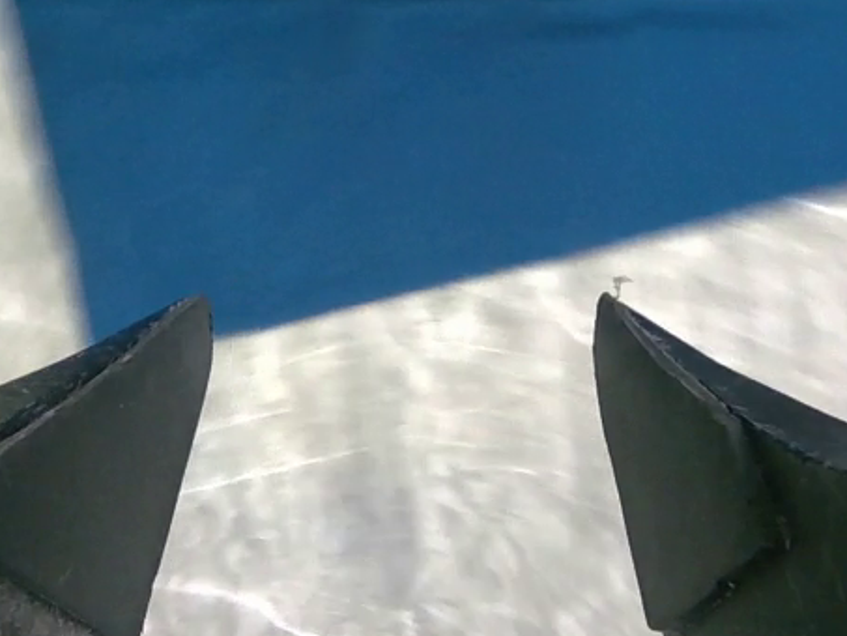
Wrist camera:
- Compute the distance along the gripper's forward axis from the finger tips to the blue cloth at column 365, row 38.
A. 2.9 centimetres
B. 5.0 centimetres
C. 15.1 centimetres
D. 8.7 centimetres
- C
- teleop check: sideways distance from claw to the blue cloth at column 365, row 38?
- 1.8 centimetres left.
